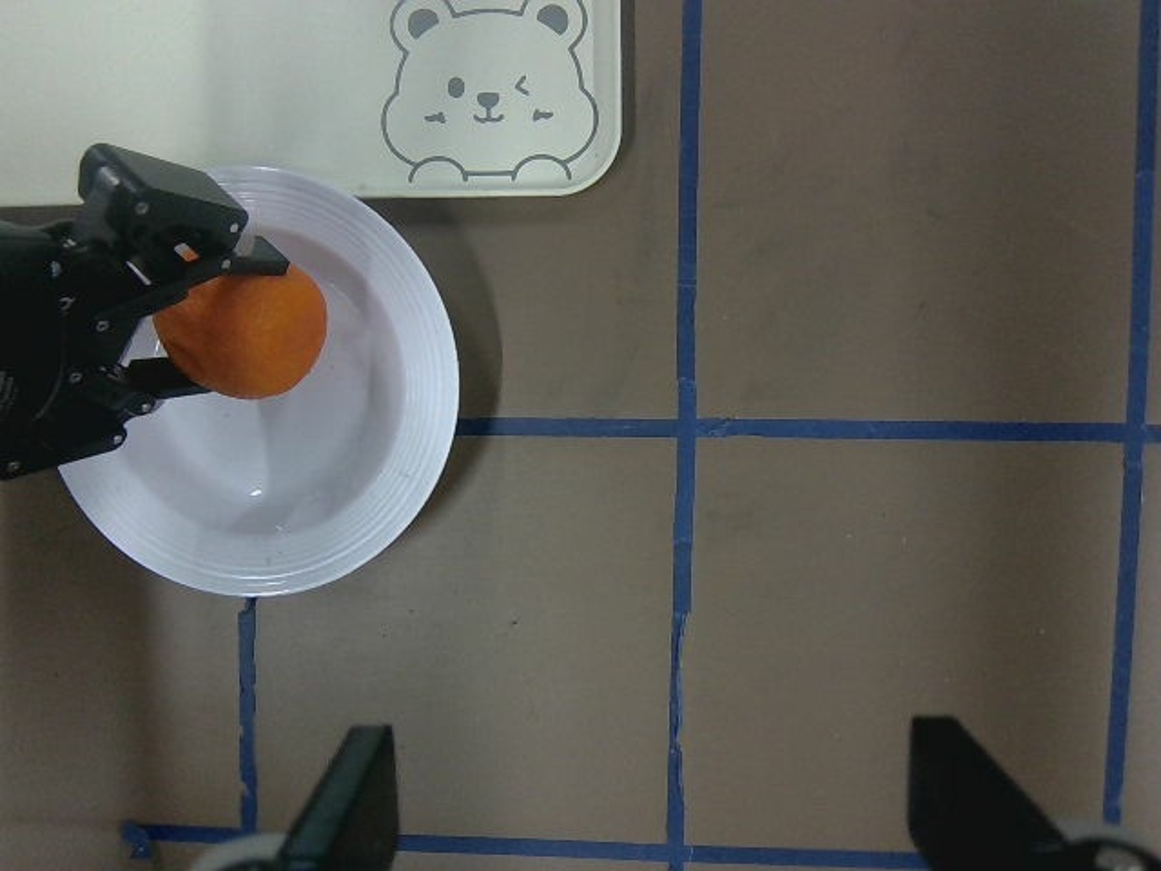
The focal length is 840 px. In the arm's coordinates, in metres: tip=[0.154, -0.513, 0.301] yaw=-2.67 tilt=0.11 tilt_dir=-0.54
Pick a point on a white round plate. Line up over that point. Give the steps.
White round plate: pixel (240, 498)
Going straight down, the gripper lands at: (641, 541)
Gap right in the picture: about -0.219 m
Gap up in the picture: about 0.026 m
Picture right, in the arm's axes = (cos(yaw), sin(yaw)) = (cos(-2.67), sin(-2.67)) = (-0.891, -0.454)
Picture up, in the arm's axes = (-sin(yaw), cos(yaw)) = (0.454, -0.891)
Move = gap right * picture right + gap up * picture up = -0.219 * (-0.891, -0.454) + 0.026 * (0.454, -0.891) = (0.207, 0.076) m
Goal = tip + move = (0.154, -0.513) + (0.207, 0.076) = (0.361, -0.437) m
Length of the move = sqrt(0.207^2 + 0.076^2) = 0.221 m
Already lined up (within 0.02 m)? 0.221 >= 0.02, so no
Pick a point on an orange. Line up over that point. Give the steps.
Orange: pixel (243, 336)
Going straight down, the gripper lands at: (641, 541)
Gap right in the picture: about -0.178 m
Gap up in the picture: about 0.105 m
Picture right, in the arm's axes = (cos(yaw), sin(yaw)) = (cos(-2.67), sin(-2.67)) = (-0.891, -0.454)
Picture up, in the arm's axes = (-sin(yaw), cos(yaw)) = (0.454, -0.891)
Move = gap right * picture right + gap up * picture up = -0.178 * (-0.891, -0.454) + 0.105 * (0.454, -0.891) = (0.206, -0.013) m
Goal = tip + move = (0.154, -0.513) + (0.206, -0.013) = (0.360, -0.526) m
Length of the move = sqrt(0.206^2 + (-0.013)^2) = 0.206 m
Already lined up (within 0.02 m)? 0.206 >= 0.02, so no
